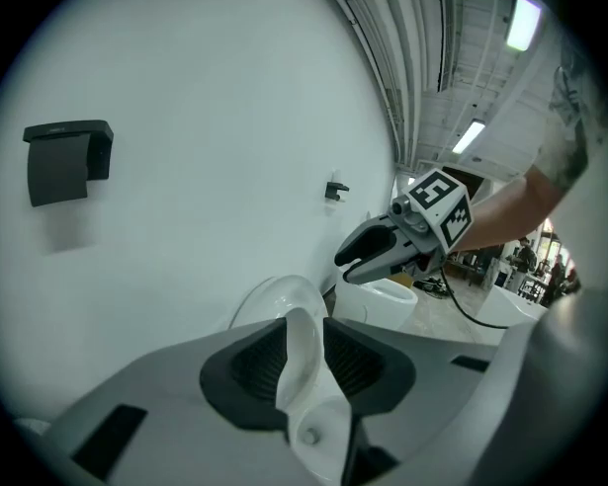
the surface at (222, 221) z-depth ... 0.472 metres
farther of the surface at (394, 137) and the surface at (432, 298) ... The surface at (394, 137)
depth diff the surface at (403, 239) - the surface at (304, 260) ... -0.807 metres
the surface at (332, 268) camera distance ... 1.479 metres
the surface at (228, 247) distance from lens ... 0.521 metres
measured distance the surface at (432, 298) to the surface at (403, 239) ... 2.568 metres
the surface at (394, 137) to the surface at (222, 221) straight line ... 3.596 metres
